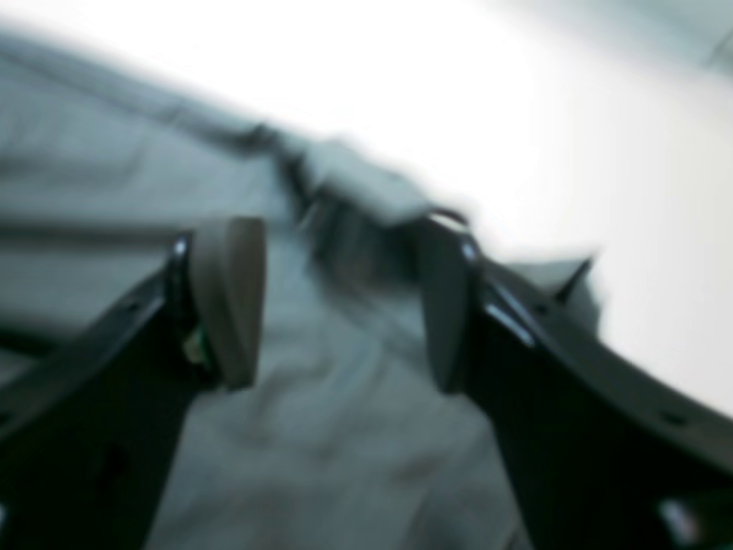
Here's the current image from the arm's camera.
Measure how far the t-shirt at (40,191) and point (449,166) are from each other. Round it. Around 24 cm, point to point.
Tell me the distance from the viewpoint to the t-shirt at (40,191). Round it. Estimated at 21 cm.
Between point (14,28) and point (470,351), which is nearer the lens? Point (470,351) is closer to the camera.
